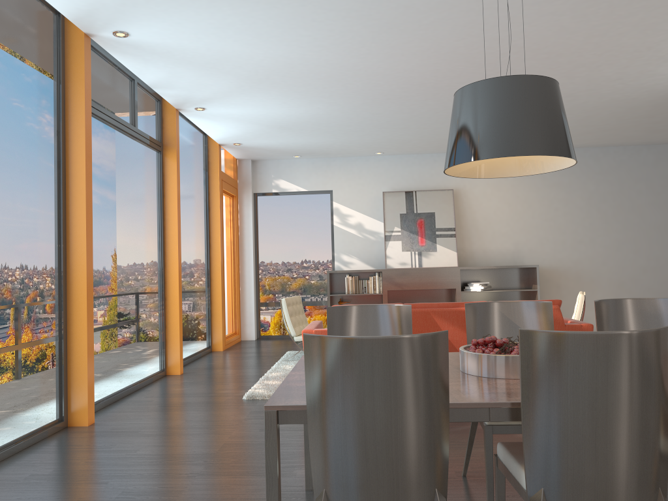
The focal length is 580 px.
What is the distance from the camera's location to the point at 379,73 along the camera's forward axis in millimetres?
5854

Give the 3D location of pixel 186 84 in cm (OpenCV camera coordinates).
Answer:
(-153, -168, 603)

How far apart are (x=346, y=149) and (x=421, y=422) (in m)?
7.96

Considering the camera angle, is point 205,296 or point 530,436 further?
point 205,296

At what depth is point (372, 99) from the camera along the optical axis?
675 cm

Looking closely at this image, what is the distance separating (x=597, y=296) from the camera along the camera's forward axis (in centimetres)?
980

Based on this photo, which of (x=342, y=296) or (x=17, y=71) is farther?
(x=342, y=296)

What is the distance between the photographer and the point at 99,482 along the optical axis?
10.8ft

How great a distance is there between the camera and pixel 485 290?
9302 millimetres

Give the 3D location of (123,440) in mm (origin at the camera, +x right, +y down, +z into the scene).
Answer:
(-1505, 1391, 4137)

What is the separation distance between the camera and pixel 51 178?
14.7 feet

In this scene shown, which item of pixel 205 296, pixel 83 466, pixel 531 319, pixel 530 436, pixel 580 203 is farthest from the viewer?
pixel 580 203

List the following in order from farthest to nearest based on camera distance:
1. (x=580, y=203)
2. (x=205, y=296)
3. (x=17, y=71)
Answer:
(x=580, y=203)
(x=205, y=296)
(x=17, y=71)

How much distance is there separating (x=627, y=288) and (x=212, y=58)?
312 inches

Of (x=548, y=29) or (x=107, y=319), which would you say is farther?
(x=107, y=319)

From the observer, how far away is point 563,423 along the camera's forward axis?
178cm

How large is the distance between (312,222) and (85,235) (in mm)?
5847

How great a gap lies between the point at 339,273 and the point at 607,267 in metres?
4.55

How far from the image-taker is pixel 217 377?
6.52 metres

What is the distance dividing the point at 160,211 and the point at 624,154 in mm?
7721

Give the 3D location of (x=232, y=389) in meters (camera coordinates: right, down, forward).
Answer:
(-1.02, 1.45, 5.84)

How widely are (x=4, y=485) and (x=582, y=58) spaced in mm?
5800

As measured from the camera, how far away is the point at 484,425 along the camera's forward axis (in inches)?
107
